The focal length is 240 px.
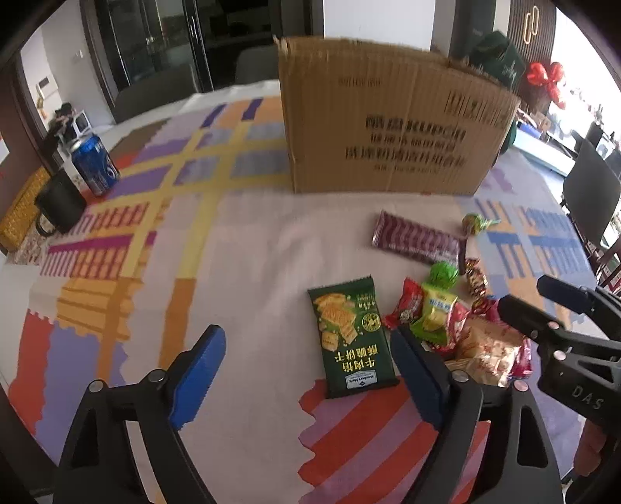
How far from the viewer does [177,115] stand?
437 mm

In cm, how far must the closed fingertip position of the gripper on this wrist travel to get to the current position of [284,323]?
4.9

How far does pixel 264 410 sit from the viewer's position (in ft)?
0.466

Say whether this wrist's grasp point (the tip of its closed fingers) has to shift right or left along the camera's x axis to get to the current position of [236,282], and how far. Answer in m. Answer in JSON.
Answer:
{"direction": "left", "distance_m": 0.059}

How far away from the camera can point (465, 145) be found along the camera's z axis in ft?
0.580

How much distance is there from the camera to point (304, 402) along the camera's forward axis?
0.145 meters

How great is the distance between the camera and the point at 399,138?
0.180 m

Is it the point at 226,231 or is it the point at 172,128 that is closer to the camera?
the point at 226,231

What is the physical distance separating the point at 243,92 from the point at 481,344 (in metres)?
0.658

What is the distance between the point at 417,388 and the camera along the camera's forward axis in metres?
0.075

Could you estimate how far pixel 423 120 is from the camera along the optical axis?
16.0cm

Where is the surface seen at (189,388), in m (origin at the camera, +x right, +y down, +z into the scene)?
(-0.042, 0.044, 0.069)

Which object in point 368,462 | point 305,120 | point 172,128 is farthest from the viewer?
point 172,128

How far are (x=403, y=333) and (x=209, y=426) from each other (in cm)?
14.9

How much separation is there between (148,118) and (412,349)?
78.0cm

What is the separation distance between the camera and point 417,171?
0.702 feet

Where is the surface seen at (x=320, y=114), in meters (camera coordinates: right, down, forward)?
(0.010, -0.118, 0.162)

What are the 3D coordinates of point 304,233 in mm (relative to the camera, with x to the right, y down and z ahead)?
(-3, -28, 219)

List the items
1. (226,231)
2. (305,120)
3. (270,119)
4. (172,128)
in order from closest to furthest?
(305,120), (226,231), (270,119), (172,128)

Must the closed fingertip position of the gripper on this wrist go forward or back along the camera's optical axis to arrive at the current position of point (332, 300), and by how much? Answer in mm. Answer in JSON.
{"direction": "forward", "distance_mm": 43}

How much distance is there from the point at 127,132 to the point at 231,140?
447mm

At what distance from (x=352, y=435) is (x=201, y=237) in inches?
8.64

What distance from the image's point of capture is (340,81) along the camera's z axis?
0.136 m

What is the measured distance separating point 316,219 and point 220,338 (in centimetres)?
15.4

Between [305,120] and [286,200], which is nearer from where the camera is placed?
[305,120]

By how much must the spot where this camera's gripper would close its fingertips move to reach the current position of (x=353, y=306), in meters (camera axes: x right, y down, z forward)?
(0.034, -0.004, 0.040)

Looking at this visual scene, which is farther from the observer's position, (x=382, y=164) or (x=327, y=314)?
(x=382, y=164)
